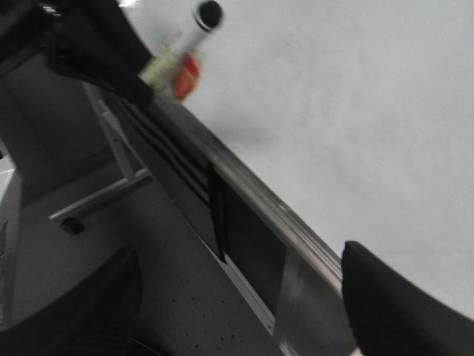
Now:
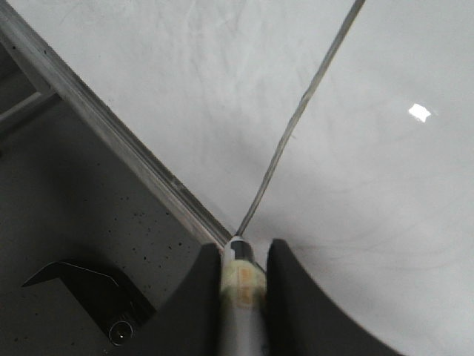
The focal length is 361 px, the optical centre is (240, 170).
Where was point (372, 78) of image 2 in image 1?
[436, 119]
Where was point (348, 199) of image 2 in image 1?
[424, 207]
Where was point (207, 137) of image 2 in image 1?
[308, 169]
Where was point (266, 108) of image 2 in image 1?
[356, 145]
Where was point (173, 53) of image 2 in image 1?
[287, 113]
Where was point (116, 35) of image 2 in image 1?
[245, 104]
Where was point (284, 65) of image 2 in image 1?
[370, 115]
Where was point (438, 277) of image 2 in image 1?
out of view
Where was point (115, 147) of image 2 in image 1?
[234, 181]
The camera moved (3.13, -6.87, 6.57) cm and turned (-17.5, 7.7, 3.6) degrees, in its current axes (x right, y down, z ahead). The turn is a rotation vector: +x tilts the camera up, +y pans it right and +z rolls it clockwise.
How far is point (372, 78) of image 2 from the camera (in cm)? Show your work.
Same point in image 1: (436, 119)
Lens distortion: small
Without the rotation = (436, 119) rotated by (17.5, -7.7, -3.6) degrees = (385, -7)
Disparity in y = -7 - 78 = -85 px
Pixels from centre = -7 - 170 = -177 px
Depth = (focal length × move down - pixels from centre × move ahead) / disparity = (361 × (-6.87) - (-177) × 6.57) / (-85) = (-2480.07 - (-1162.89)) / (-85) = -1317.18 / (-85) = 15.5 cm
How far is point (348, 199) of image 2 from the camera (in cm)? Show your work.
Same point in image 1: (424, 207)
Lens distortion: small
Without the rotation = (424, 207) rotated by (17.5, -7.7, -3.6) degrees = (368, 87)
Disparity in y = 87 - 199 = -112 px
Pixels from centre = 87 - 170 = -83 px
Depth = (focal length × move down - pixels from centre × move ahead) / disparity = (361 × (-6.87) - (-83) × 6.57) / (-112) = (-2480.07 - (-545.31)) / (-112) = -1934.76 / (-112) = 17.3 cm
